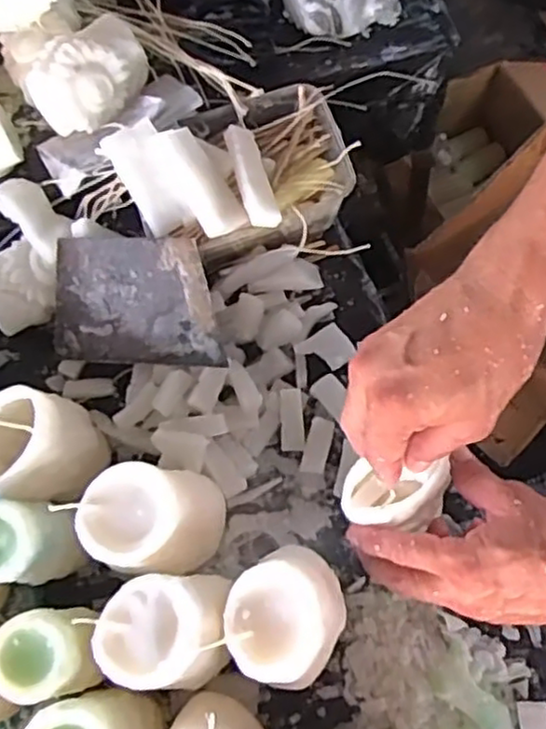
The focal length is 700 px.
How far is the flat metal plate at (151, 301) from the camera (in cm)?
53.7
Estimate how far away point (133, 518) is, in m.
0.430
